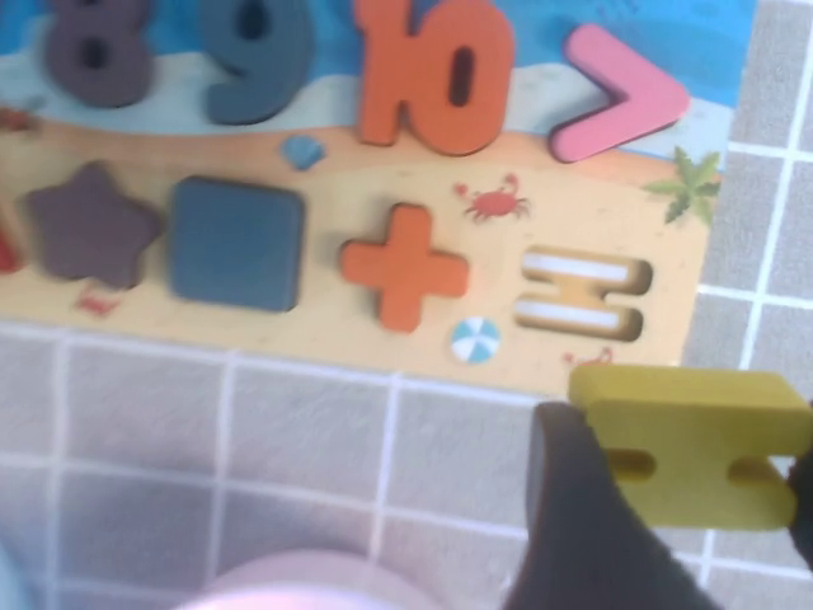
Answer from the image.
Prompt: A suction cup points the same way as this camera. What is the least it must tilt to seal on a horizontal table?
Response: 12°.

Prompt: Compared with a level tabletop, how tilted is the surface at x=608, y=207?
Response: 1°.

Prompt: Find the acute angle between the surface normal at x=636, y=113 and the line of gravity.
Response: 2°.

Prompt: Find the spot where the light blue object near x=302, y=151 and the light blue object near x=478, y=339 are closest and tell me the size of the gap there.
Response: 5.9 cm.

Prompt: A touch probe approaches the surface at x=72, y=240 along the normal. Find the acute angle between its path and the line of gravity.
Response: 2°.

